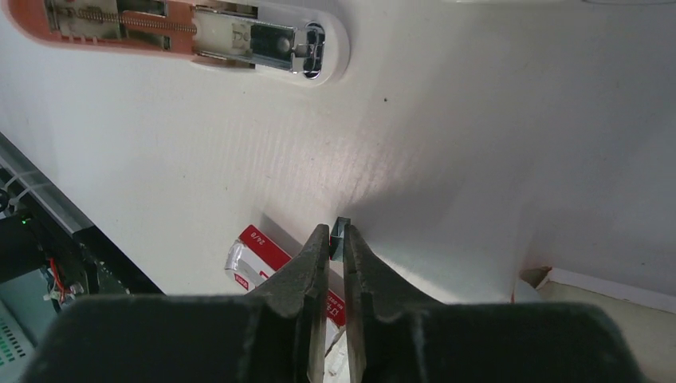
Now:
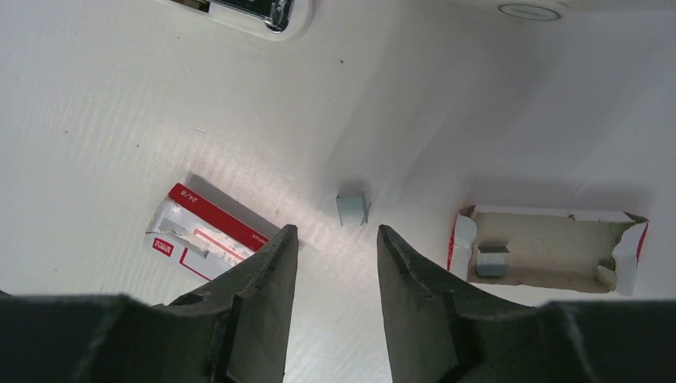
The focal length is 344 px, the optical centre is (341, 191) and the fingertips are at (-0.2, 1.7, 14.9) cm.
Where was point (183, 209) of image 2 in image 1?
[251, 251]
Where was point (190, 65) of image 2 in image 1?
[254, 116]
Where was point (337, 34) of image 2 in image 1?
[376, 70]
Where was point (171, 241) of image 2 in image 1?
[245, 278]
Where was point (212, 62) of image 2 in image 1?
[269, 112]
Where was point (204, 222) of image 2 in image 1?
[266, 265]
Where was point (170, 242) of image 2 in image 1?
[244, 278]
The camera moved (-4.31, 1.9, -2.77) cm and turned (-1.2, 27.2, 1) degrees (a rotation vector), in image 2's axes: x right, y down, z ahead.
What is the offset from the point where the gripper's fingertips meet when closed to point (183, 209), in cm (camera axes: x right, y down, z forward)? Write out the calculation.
Same point in image 1: (251, 251)
Lens distortion: small
Corrected for the turn = (251, 251) rotated by (1.2, -27.2, -1) degrees = (35, 264)
Parallax in x = 35 - 183 = -148 px
Pixels from centre = 35 - 341 = -306 px
Depth = (focal length · move right - pixels from centre · move ahead) / parallax = (344 · (-4.31) - (-306) · (-2.77)) / (-148) = (-1482.64 - 847.62) / (-148) = -2330.26 / (-148) = 15.7 cm
Right of the camera = (x - centre x) · depth / focal length = (183 - 341) · 15.7 / 344 = -7.2 cm
Down from the camera = (y - centre y) · depth / focal length = (209 - 191) · 15.7 / 344 = 0.8 cm
Offset = (right, down, depth) - fingertips = (-7.2, 0.8, 15.7) - (-0.2, 1.7, 14.9) = (-7.0, -0.9, 0.8) cm
Between the fingers? no
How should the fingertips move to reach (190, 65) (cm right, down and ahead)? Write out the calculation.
Same point in image 1: (254, 116)
Lens distortion: small
Corrected for the turn = (254, 116) rotated by (1.2, -27.2, -1) degrees = (34, 89)
Parallax in x = 34 - 190 = -156 px
Pixels from centre = 34 - 341 = -307 px
Depth = (focal length · move right - pixels from centre · move ahead) / parallax = (344 · (-4.31) - (-307) · (-2.77)) / (-156) = (-1482.64 - 850.39) / (-156) = -2333.03 / (-156) = 15.0 cm
Right of the camera = (x - centre x) · depth / focal length = (190 - 341) · 15.0 / 344 = -6.6 cm
Down from the camera = (y - centre y) · depth / focal length = (65 - 191) · 15.0 / 344 = -5.5 cm
Offset = (right, down, depth) - fingertips = (-6.6, -5.5, 15.0) - (-0.2, 1.7, 14.9) = (-6.4, -7.2, 0.1) cm
Between the fingers? no
